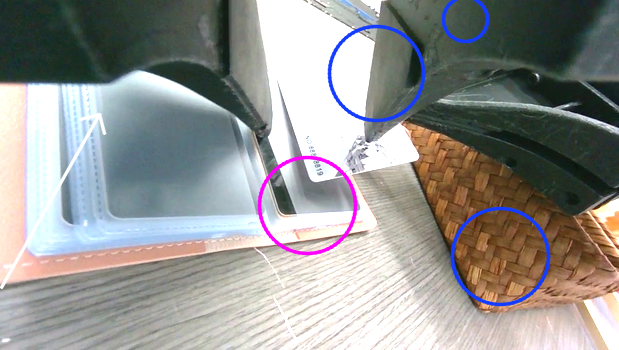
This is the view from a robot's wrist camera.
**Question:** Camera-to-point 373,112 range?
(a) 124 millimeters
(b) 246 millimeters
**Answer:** a

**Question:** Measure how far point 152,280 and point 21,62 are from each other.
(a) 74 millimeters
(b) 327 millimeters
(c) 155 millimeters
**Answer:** a

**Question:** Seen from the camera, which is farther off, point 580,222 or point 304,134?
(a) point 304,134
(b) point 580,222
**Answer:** b

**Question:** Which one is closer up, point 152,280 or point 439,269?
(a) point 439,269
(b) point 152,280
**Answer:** b

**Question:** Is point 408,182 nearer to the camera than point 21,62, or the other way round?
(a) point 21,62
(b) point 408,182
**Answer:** a

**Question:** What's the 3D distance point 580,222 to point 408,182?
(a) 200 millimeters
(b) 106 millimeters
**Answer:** b

